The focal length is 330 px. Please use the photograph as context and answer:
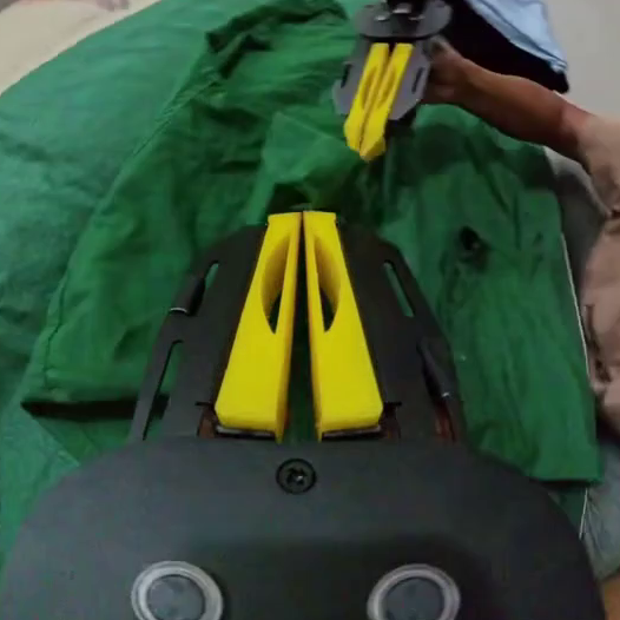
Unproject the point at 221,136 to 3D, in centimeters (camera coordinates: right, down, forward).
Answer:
(-8.7, -16.3, 27.9)

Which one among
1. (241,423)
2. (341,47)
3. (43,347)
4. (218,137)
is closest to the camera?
(241,423)

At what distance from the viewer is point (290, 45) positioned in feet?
1.285

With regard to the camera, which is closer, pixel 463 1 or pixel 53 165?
pixel 53 165

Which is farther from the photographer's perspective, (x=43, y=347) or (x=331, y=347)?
(x=43, y=347)

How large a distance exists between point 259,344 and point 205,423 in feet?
0.074

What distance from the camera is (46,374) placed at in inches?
6.54

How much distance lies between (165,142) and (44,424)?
0.814ft

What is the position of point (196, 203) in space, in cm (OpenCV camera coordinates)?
(-9.5, -8.5, 25.3)

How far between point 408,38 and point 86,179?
0.302 m

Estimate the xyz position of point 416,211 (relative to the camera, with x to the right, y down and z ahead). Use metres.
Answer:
(0.118, -0.103, 0.338)

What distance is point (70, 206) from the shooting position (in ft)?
0.738

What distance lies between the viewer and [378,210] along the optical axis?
1.064ft

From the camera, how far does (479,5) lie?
0.502m

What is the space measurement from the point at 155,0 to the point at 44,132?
1.220 feet

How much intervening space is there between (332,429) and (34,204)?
290 millimetres

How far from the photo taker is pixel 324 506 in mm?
52

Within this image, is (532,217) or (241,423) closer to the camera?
(241,423)

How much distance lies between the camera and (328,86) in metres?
0.383

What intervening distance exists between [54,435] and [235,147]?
29.2 cm

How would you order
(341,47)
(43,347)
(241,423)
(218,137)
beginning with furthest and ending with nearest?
(341,47) → (218,137) → (43,347) → (241,423)

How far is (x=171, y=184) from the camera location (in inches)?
9.45

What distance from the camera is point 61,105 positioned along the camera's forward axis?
229 mm
